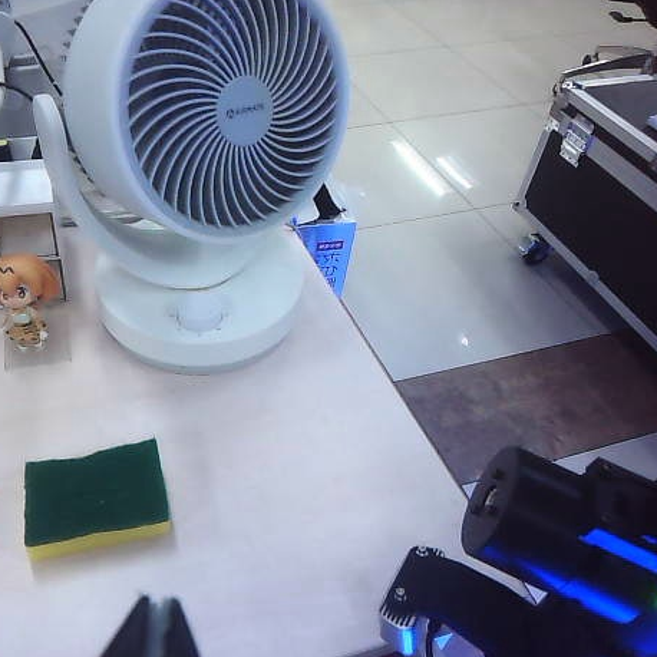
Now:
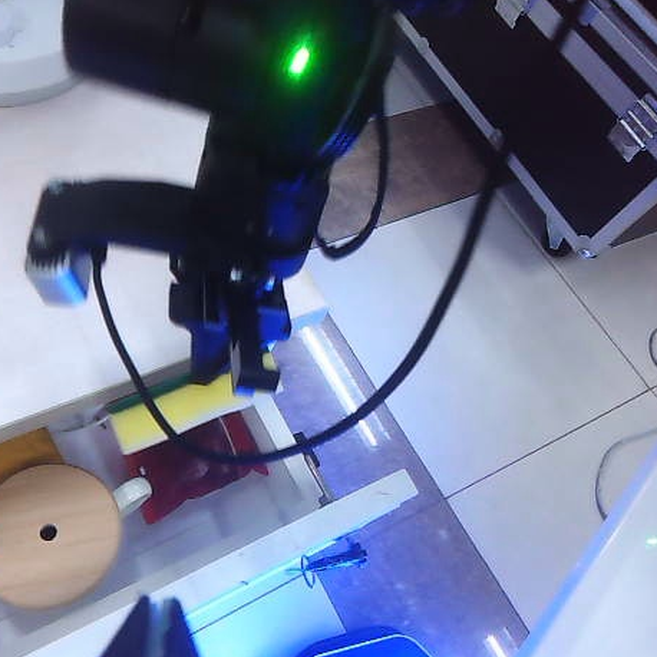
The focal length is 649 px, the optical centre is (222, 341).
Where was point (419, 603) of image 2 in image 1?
out of view
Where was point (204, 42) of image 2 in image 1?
moved
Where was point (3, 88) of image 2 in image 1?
[208, 361]
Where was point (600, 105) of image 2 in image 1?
out of view
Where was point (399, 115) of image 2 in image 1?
[571, 343]
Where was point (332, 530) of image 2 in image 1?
out of view
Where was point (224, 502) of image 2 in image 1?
out of view
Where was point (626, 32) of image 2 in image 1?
out of view
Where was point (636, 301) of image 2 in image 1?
out of view
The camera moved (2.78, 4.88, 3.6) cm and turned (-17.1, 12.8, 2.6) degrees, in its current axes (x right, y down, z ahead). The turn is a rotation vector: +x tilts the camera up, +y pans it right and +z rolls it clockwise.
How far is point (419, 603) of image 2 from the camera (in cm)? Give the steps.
In image 1: out of view, so can't triangulate
Depth by eye: about 114.4 cm
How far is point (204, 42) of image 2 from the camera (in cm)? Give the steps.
In image 1: it moved, so can't triangulate
Depth by eye: about 23.3 cm
